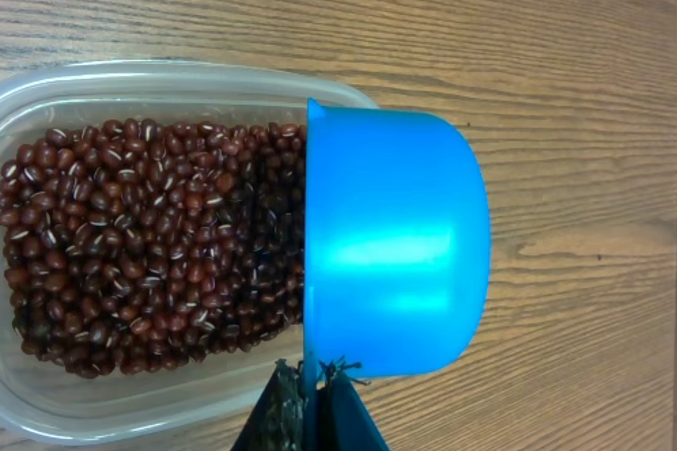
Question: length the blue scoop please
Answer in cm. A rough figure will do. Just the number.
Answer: 7

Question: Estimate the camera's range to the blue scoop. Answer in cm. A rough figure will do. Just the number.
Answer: 10

